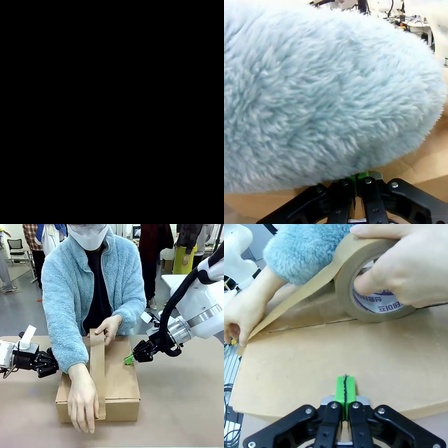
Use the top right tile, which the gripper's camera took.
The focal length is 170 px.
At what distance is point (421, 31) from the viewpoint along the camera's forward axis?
6.083ft

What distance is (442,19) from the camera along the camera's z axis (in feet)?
1.53

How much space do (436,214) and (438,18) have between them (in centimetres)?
66.8

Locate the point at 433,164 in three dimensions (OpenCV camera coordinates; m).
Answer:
(0.096, 0.051, 0.141)

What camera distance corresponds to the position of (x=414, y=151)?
15.8 cm

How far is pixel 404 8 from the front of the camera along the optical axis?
1.82 meters

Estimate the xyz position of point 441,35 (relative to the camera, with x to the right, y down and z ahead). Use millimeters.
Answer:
(396, -300, 509)

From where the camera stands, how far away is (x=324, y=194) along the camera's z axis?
0.297 feet

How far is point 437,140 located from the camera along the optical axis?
164 millimetres

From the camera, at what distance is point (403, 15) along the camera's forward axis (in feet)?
6.40

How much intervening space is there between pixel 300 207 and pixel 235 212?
0.25 meters

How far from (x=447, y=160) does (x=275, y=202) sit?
7.54 inches

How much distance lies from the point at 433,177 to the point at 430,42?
7.276ft

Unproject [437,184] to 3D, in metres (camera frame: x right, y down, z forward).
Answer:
(0.102, 0.073, 0.138)

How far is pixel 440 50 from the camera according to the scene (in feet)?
1.76

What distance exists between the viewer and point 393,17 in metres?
2.09
